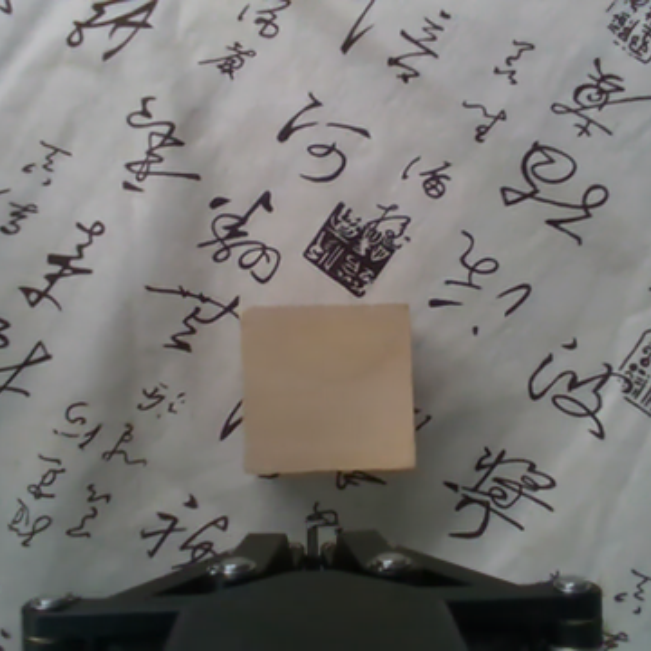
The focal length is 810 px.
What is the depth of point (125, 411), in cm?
33.6
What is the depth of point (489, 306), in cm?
34.7
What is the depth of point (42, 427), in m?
0.33
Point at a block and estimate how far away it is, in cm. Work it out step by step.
Position in the image: (328, 413)
Edges: (245, 390), (411, 387)
Size in the image = √((411 - 245)² + (390 - 387)²) = 166 px
Physical size ≈ 5.9 cm
Depth = focal length × physical size / size in the image = 810 × 5.9 / 166 = 28.8 cm
